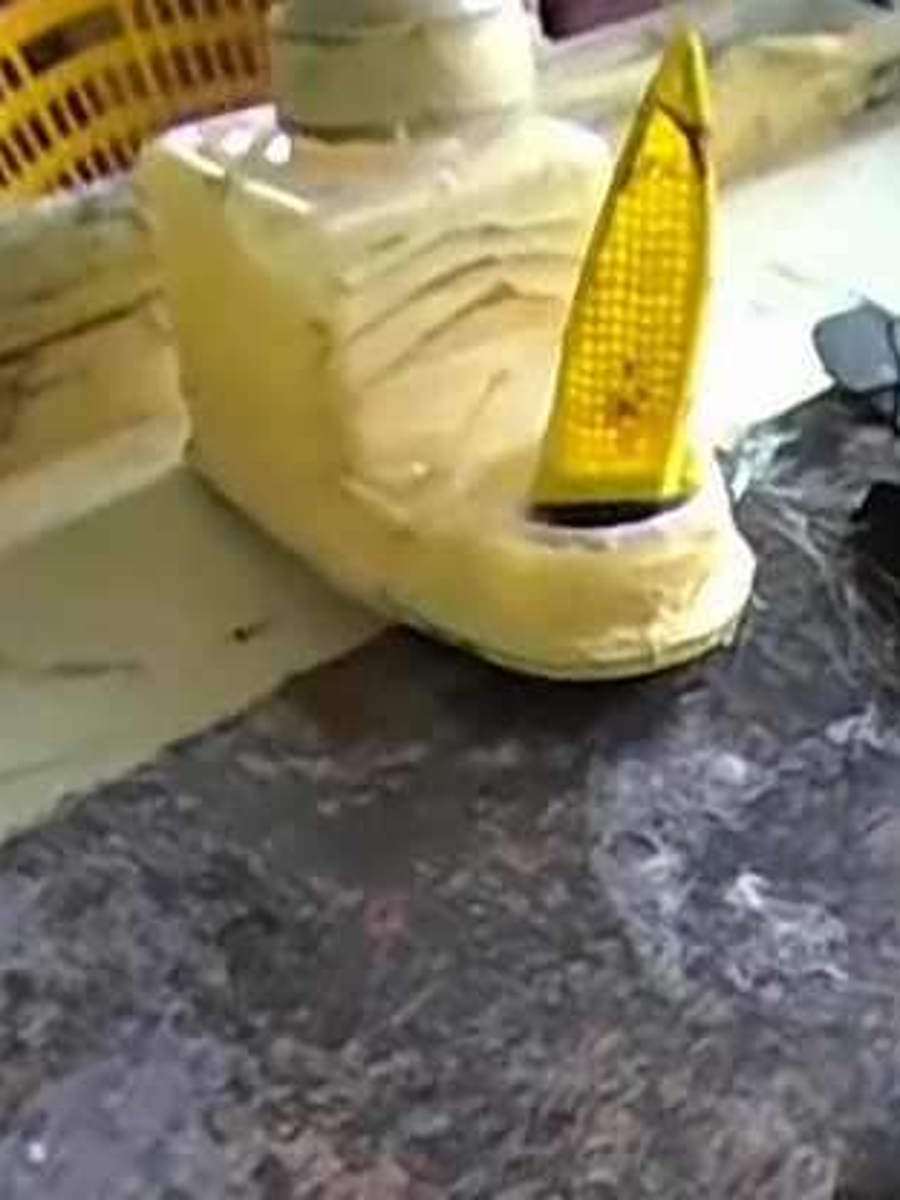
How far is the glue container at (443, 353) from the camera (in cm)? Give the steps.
Opposite edges: (144, 155), (733, 632)
Actual size ≈ 20.9 cm
Apparent size = sqrt((733 - 144)^2 + (632 - 155)^2) = 758 px
Focal length ≈ 1720 px
Depth = focal length * actual size / apparent size = 1720 * 20.9 / 758 = 47.4 cm
